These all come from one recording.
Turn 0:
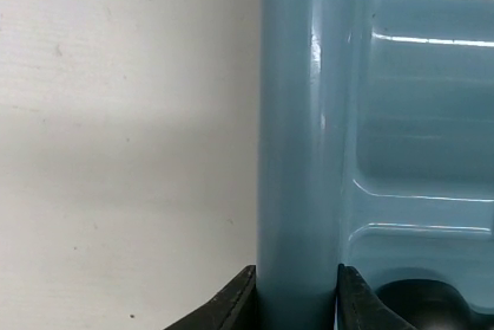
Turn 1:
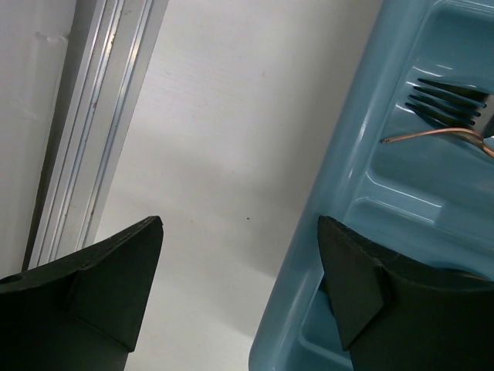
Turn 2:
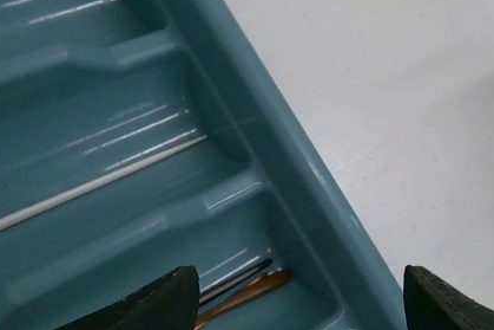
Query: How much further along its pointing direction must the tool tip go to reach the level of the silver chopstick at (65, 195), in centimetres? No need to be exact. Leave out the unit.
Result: 14
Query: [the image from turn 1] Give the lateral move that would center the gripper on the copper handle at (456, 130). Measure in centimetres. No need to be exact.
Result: right 15
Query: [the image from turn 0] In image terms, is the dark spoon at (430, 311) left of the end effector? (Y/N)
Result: N
